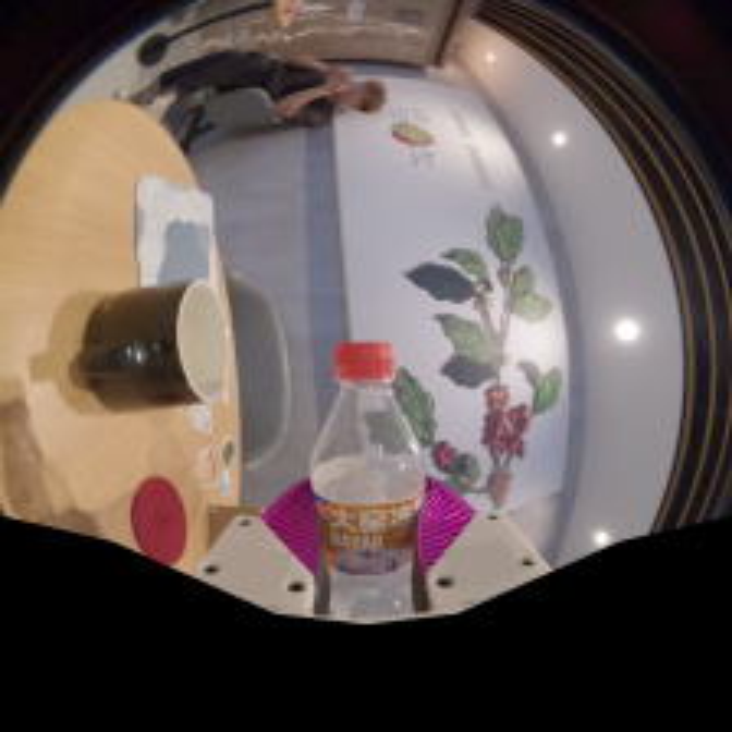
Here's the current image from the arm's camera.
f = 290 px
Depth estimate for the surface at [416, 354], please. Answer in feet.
4.0 ft.
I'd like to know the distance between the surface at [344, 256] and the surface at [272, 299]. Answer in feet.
1.2 ft.
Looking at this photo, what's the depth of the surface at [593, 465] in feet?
4.1 ft.
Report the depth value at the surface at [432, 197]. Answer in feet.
4.1 ft.
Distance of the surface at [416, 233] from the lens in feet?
4.0 ft.
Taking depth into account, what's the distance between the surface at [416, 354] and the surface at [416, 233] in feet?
1.9 ft.
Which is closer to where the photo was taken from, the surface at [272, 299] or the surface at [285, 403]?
The surface at [285, 403].
